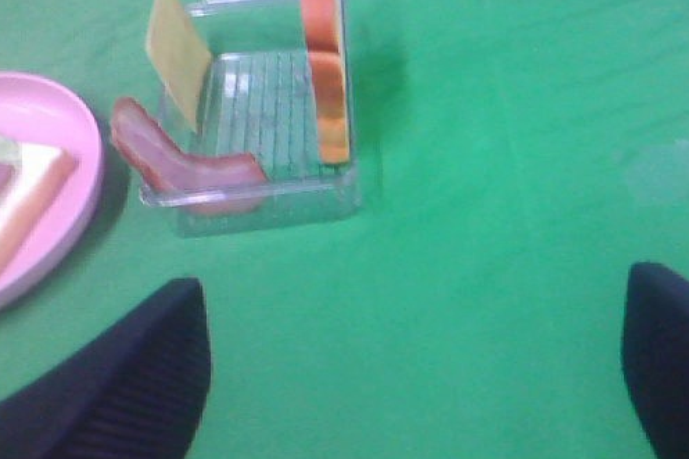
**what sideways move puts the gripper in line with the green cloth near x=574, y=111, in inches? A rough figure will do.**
Close to 5 inches to the right.

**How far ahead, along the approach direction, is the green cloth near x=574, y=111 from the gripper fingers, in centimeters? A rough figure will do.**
38 centimeters from the fingertips.

